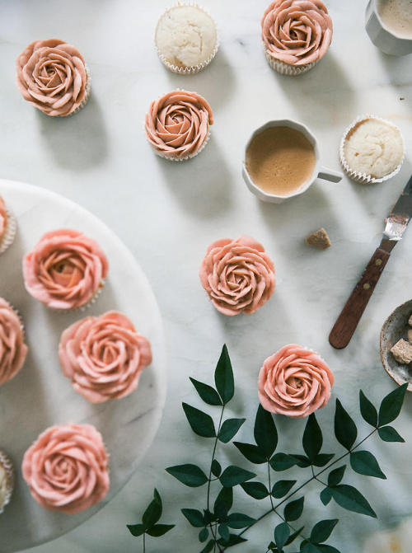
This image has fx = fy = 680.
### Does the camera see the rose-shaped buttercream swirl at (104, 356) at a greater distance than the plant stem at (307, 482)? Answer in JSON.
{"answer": false}

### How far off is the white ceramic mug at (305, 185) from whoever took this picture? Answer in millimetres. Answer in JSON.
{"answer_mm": 676}

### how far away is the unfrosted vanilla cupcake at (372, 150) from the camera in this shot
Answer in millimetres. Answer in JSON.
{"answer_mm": 689}

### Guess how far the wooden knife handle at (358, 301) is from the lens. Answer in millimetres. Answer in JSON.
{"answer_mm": 707}

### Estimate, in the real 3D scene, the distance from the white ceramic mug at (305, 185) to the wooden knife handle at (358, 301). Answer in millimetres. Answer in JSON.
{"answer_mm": 135}

